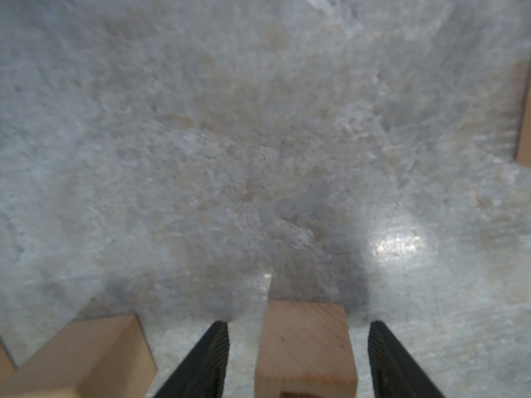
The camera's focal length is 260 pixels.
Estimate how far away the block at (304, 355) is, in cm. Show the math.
Physical size ≈ 2.9 cm
Opposite edges: (258, 355), (352, 355)
Size in the image = 352 - 258 = 94 px
Depth = focal length * physical size / size in the image = 260 * 2.9 / 94 = 8.0 cm
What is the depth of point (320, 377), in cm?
7.2
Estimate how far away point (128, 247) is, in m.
0.095
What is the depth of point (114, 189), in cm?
8.9
